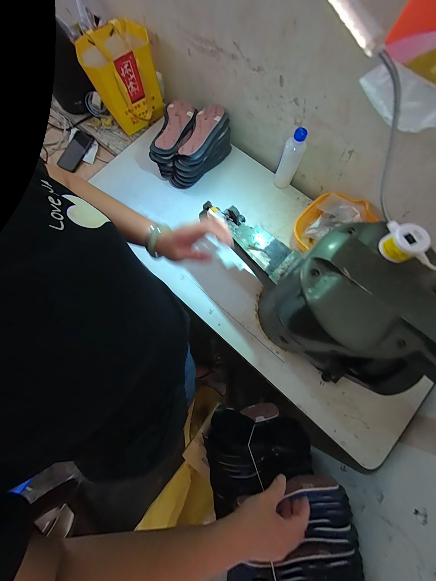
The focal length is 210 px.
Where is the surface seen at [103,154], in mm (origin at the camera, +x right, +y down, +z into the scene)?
(-443, -527, 801)

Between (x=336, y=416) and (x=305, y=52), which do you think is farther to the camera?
(x=336, y=416)

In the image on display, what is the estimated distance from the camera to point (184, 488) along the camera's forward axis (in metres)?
1.027

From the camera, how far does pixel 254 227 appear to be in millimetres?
456

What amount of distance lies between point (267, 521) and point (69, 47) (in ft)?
4.260

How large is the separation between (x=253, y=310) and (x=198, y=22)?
0.742 m

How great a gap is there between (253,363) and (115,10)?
3.769ft

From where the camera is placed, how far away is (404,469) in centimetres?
47.6

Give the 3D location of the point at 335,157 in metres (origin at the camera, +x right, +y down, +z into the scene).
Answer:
(0.311, -0.351, 0.548)

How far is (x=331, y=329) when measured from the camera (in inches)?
10.86

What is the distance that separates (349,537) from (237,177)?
3.085ft

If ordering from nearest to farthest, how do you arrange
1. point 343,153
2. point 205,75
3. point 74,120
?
point 343,153 < point 205,75 < point 74,120

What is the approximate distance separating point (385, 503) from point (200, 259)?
671 millimetres

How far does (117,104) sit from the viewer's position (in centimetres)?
67.3

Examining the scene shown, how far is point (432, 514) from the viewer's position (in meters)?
0.391

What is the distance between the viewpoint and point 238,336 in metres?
0.588

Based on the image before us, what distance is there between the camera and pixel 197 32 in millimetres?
534

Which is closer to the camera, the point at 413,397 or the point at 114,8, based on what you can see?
the point at 413,397

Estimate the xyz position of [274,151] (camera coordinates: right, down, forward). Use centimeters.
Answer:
(18.1, -44.4, 66.4)

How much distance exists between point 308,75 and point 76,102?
799mm

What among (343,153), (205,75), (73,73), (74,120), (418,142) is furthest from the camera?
(74,120)

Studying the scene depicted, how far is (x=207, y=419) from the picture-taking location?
2.286 ft
